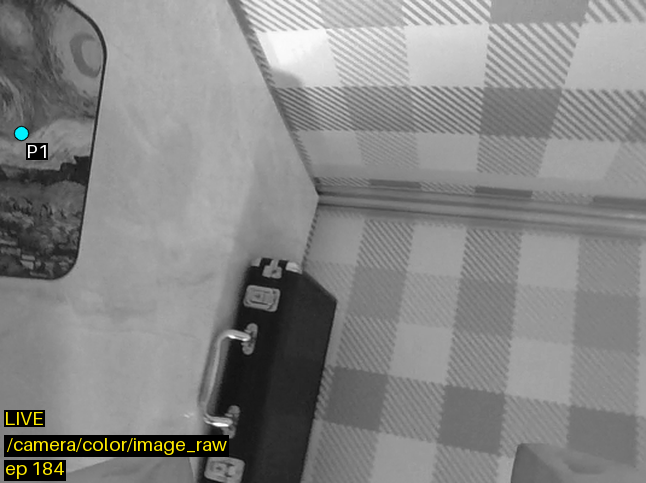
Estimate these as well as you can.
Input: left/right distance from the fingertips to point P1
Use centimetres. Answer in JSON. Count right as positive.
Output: {"right_cm": -13.9}
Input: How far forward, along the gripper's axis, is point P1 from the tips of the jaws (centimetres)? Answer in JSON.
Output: {"result_cm": 14.1}
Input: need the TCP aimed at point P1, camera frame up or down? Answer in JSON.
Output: {"result": "up"}
